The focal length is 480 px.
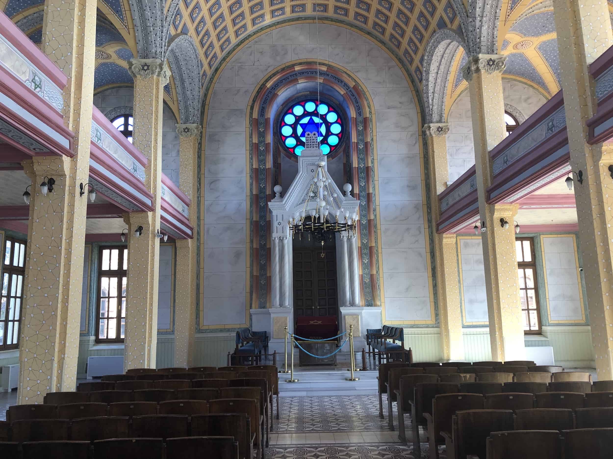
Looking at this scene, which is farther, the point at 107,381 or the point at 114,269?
the point at 114,269

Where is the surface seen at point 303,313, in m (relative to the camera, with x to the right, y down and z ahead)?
(-0.10, 2.90, 16.62)

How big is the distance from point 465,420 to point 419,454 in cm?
192

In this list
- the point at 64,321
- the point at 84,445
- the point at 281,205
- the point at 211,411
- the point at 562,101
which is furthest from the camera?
the point at 281,205

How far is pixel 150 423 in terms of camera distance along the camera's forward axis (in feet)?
13.1

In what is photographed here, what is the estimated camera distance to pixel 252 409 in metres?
4.82

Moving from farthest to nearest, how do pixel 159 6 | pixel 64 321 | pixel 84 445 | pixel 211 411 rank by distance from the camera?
pixel 159 6 → pixel 64 321 → pixel 211 411 → pixel 84 445

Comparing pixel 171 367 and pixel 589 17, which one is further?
pixel 171 367

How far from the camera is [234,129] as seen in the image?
1658 cm

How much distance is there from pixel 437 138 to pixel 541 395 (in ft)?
40.7

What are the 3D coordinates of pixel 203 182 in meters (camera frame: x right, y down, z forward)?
(-3.43, -1.59, 16.14)

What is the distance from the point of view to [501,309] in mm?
10422

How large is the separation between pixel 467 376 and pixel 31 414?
5.16 m

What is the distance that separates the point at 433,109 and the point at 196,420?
14164 millimetres

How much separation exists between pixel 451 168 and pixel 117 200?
1139cm

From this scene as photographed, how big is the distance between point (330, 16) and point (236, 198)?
7.27m

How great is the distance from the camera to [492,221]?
10.9 m

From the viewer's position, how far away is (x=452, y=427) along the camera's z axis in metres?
4.34

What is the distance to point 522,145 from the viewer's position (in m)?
9.55

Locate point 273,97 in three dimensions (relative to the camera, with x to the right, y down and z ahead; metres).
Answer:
(-1.14, -4.60, 16.80)

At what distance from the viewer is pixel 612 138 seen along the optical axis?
676cm

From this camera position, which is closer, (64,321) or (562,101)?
(64,321)

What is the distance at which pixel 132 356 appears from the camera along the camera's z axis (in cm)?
1003
